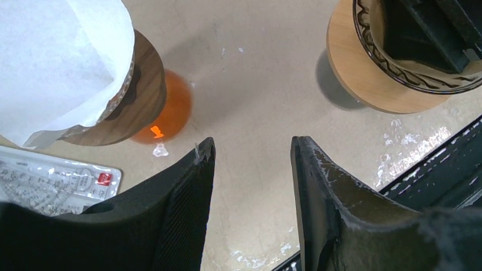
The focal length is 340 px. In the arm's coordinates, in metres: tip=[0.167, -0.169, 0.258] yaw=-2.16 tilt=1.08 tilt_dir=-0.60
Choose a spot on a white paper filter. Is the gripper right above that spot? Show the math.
White paper filter: at (40, 36)
Spot straight below the gripper: (263, 160)
Offset right in the picture ≈ -0.143 m
Offset up in the picture ≈ 0.070 m
Picture right, in the arm's axes = (cos(yaw), sin(yaw)) = (cos(-2.16), sin(-2.16)) = (-0.556, -0.831)
Picture up, in the arm's axes = (-sin(yaw), cos(yaw)) = (0.831, -0.556)
Move = offset right × picture right + offset up × picture up = -0.143 × (-0.556, -0.831) + 0.070 × (0.831, -0.556) = (0.138, 0.080) m
Goal = tip + move = (0.167, -0.169) + (0.138, 0.080) = (0.305, -0.089) m
Length of the move = √(0.138² + 0.080²) = 0.160 m
Lined up (within 0.02 m)? 0.160 ≥ 0.02, so no
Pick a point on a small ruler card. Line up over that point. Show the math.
Small ruler card: at (55, 185)
Spot straight below the gripper: (263, 160)
Offset right in the picture ≈ -0.230 m
Offset up in the picture ≈ -0.030 m
Picture right, in the arm's axes = (cos(yaw), sin(yaw)) = (cos(-2.16), sin(-2.16)) = (-0.556, -0.831)
Picture up, in the arm's axes = (-sin(yaw), cos(yaw)) = (0.831, -0.556)
Move = offset right × picture right + offset up × picture up = -0.230 × (-0.556, -0.831) + (-0.030) × (0.831, -0.556) = (0.103, 0.208) m
Goal = tip + move = (0.167, -0.169) + (0.103, 0.208) = (0.270, 0.039) m
Length of the move = √(0.103² + 0.208²) = 0.232 m
Lined up already (within 0.02 m)? 0.232 ≥ 0.02, so no
